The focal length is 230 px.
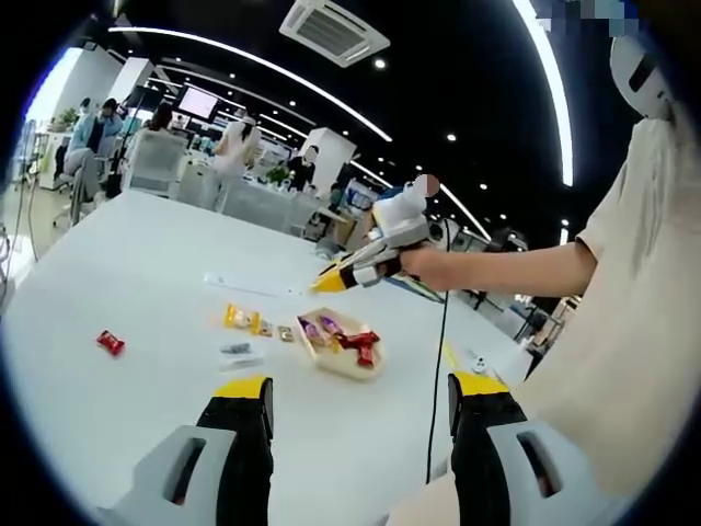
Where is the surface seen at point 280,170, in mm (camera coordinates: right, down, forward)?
(-1055, -1385, 2925)

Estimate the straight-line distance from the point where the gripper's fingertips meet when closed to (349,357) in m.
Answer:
0.37

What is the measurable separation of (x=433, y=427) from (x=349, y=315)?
0.40 metres

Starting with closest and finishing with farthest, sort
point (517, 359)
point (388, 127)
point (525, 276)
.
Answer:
1. point (525, 276)
2. point (517, 359)
3. point (388, 127)

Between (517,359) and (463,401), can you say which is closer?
(463,401)

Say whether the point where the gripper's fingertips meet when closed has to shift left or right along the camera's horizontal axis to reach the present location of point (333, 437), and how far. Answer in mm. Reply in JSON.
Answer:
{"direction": "left", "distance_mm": 30}

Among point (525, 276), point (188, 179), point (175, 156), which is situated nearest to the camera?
point (525, 276)

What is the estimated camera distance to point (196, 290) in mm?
402

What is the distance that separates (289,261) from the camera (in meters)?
0.83

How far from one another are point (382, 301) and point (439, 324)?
31.1cm

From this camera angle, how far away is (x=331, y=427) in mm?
283

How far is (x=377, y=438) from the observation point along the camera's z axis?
0.968 feet

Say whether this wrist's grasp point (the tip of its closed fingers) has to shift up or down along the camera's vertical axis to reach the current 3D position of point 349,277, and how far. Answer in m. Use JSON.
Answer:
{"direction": "up", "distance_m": 0.039}

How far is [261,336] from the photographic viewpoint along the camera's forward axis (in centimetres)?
39.9

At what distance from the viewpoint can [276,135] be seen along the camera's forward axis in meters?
5.04

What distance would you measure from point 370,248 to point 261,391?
28.1cm

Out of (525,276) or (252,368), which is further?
(252,368)

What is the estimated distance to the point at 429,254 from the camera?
1.019 ft

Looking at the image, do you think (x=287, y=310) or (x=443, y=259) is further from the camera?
(x=287, y=310)

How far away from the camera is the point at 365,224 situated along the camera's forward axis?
4.78 m

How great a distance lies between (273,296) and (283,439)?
0.38 metres

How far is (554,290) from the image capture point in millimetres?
236

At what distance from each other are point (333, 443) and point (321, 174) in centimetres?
542.5

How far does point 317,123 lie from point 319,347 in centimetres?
606.9

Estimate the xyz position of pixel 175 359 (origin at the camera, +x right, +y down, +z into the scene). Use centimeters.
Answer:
(-25.9, 13.0, 23.9)

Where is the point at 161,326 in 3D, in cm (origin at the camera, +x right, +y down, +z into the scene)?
(-31.7, 9.2, 27.0)

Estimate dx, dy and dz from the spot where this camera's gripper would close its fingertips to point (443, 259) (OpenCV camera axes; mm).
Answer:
(123, -65, 183)
